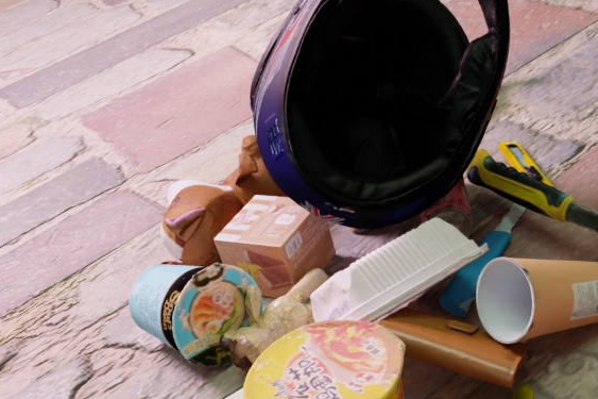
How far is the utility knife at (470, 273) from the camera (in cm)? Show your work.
Edge pixels: (515, 204), (448, 312)
Physical size across the view ≈ 14.0 cm
Size in the image = sqrt((515 - 448)^2 + (312 - 204)^2) = 127 px
Focal length ≈ 970 px
Depth = focal length * physical size / size in the image = 970 * 14.0 / 127 = 106.9 cm
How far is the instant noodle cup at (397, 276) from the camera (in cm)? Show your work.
Edge pixels: (314, 320), (464, 235)
Physical size across the view ≈ 17.1 cm
Size in the image = sqrt((464 - 314)^2 + (320 - 235)^2) = 172 px
Depth = focal length * physical size / size in the image = 970 * 17.1 / 172 = 96.4 cm
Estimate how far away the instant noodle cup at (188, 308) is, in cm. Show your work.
Edge pixels: (128, 305), (264, 305)
Physical size across the view ≈ 14.6 cm
Size in the image = 264 - 128 = 136 px
Depth = focal length * physical size / size in the image = 970 * 14.6 / 136 = 104.1 cm
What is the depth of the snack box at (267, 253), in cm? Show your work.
Edge pixels: (247, 203), (325, 267)
Physical size across the view ≈ 11.6 cm
Size in the image = sqrt((325 - 247)^2 + (267 - 203)^2) = 101 px
Depth = focal length * physical size / size in the image = 970 * 11.6 / 101 = 111.4 cm
